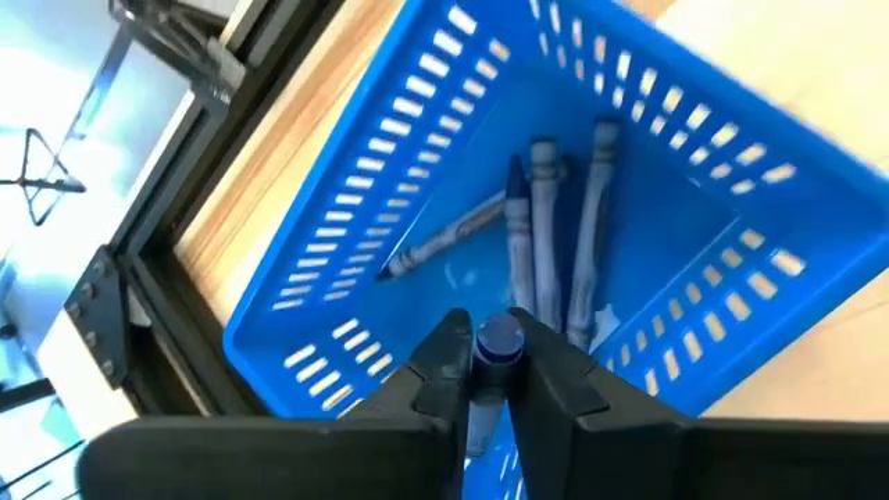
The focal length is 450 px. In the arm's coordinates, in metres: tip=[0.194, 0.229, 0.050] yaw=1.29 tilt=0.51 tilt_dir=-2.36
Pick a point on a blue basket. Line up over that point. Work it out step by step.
Blue basket: pixel (347, 221)
Going straight down, the gripper lands at: (539, 295)
Gap right in the image ≈ -0.059 m
Gap up in the image ≈ 0.026 m
Image right, in the arm's axes = (cos(yaw), sin(yaw)) = (cos(1.29), sin(1.29)) = (0.277, 0.961)
Image up, in the arm's axes = (-sin(yaw), cos(yaw)) = (-0.961, 0.277)
Move = gap right × image right + gap up × image up = -0.059 × (0.277, 0.961) + 0.026 × (-0.961, 0.277) = (-0.041, -0.049) m
Target = tip + move = (0.194, 0.229) + (-0.041, -0.049) = (0.153, 0.180) m
Length of the move = √((-0.041)² + (-0.049)²) = 0.064 m
Lined up before the move (within 0.02 m)? 0.064 ≥ 0.02, so no
